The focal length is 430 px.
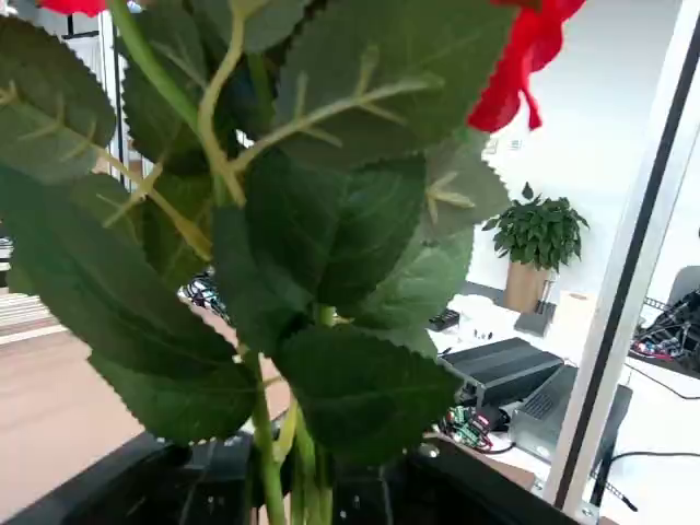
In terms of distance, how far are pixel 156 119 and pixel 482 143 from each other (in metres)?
0.064

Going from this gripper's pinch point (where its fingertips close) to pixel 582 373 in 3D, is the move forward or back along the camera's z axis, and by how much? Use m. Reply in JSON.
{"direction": "forward", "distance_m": 0.318}

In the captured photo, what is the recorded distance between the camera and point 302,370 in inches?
2.80

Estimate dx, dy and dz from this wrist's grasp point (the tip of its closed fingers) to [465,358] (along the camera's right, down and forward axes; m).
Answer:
(0.222, 0.119, 0.644)

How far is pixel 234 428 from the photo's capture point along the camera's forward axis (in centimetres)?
7.9

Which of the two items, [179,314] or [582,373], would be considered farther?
[582,373]

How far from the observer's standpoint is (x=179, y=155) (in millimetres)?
81

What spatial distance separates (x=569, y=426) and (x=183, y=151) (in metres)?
0.543

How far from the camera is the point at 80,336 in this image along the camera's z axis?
2.62 inches

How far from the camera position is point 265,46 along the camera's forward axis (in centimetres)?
6.5

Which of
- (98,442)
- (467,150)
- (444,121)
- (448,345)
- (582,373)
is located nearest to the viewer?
(444,121)

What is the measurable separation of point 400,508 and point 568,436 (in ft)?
1.635

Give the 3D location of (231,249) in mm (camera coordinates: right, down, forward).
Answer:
(-20, -3, 70)

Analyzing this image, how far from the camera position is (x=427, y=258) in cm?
9.0

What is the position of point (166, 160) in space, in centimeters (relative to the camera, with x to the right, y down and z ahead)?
(-3.6, -2.1, 8.2)

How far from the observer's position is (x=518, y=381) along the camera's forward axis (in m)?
0.748

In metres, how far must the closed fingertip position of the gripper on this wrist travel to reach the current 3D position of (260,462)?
0.061

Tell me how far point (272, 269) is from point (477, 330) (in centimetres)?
102.8

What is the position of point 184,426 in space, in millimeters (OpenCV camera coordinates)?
(-30, 28, 76)

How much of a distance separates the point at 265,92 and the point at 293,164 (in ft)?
0.044

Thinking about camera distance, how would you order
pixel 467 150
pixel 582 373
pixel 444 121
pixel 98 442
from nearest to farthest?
pixel 444 121
pixel 467 150
pixel 582 373
pixel 98 442

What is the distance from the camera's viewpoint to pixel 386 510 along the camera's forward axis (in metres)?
0.077

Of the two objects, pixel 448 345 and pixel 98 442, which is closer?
pixel 98 442

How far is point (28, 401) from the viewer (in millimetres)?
614

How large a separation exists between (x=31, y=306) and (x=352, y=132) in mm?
1064

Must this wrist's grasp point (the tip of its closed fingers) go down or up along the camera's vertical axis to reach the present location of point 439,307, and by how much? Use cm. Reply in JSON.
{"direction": "up", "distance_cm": 4.2}

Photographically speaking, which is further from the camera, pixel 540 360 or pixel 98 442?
pixel 540 360
